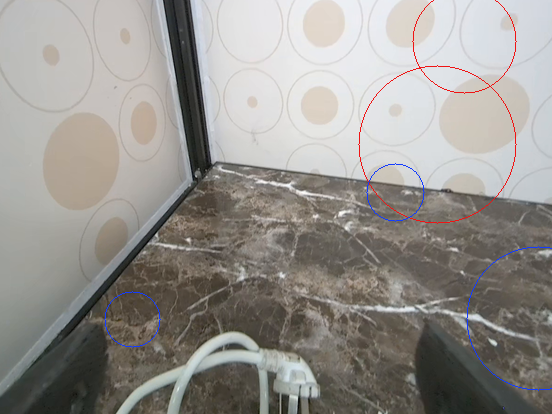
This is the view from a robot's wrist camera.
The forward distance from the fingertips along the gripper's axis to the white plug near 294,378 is 6.9 cm.
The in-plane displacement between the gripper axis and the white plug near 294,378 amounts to 2.4 cm right and 13.7 cm down.
